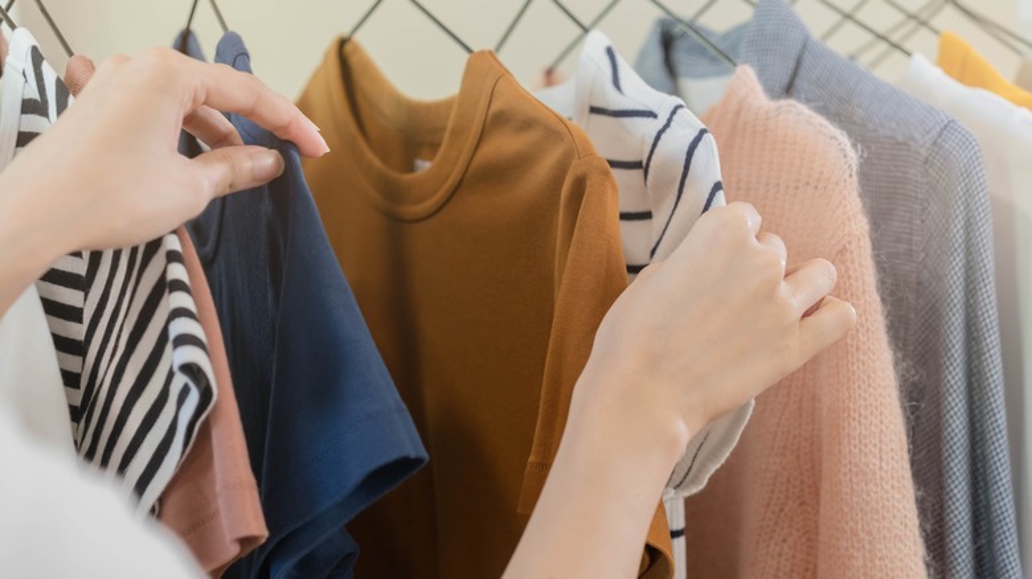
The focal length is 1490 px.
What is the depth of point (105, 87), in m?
0.89
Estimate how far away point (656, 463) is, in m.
0.88
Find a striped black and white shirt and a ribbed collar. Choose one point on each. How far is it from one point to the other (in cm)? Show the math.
Striped black and white shirt: at (115, 321), depth: about 93.1 cm
Ribbed collar: at (413, 123), depth: about 125.8 cm
Offset across the image: about 22.9 cm
Depth offset = 125.8 - 93.1 = 32.7 cm
Total distance = sqrt(offset across the image^2 + depth offset^2) = sqrt(22.9^2 + 32.7^2) = 39.9 cm
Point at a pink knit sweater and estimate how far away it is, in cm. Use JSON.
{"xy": [832, 401], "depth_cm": 106.9}
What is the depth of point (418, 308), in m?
1.21
